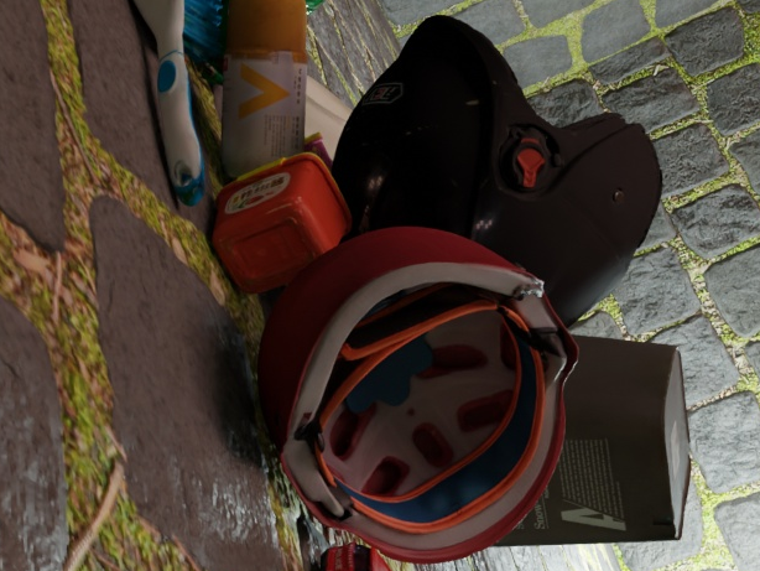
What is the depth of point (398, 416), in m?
0.70
